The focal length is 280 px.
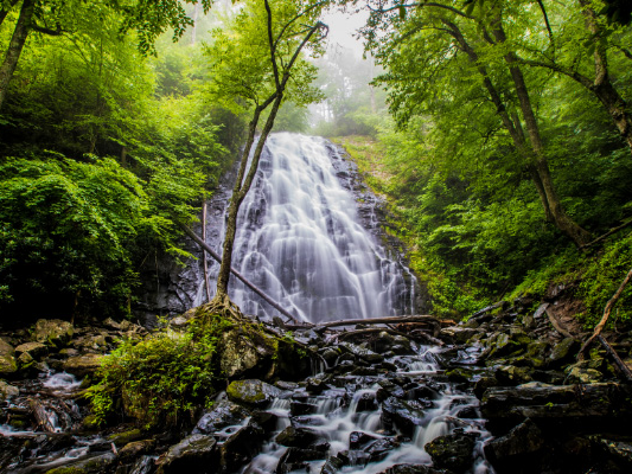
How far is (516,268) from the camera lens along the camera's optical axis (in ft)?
31.2

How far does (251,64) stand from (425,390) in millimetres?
8032

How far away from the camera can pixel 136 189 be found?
7.96 metres

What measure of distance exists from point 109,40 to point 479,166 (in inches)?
497

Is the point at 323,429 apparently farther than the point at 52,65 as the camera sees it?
No

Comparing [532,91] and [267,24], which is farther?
[532,91]

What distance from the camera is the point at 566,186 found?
8.30m

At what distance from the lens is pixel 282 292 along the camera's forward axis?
11.8 m

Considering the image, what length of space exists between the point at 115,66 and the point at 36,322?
28.5 ft

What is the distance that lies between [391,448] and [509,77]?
937cm

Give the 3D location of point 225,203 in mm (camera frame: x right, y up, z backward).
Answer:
(-4903, 1843, -14950)

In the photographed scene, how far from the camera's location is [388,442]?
11.5ft

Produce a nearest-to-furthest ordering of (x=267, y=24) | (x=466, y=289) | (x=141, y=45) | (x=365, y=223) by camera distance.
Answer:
(x=141, y=45) < (x=267, y=24) < (x=466, y=289) < (x=365, y=223)

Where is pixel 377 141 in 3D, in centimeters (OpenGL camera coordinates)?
(597, 926, -2687)

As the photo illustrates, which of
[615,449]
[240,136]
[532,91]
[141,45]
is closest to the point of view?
[615,449]

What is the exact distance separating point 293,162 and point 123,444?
748 inches

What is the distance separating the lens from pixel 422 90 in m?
8.14

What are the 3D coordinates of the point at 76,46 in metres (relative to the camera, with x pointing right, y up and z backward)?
(-7.46, 5.93, -8.49)

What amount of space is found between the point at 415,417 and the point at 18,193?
349 inches

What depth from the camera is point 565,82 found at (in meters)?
8.78

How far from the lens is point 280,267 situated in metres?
12.7

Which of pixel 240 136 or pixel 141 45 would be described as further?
pixel 240 136

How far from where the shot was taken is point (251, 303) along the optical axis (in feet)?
36.0
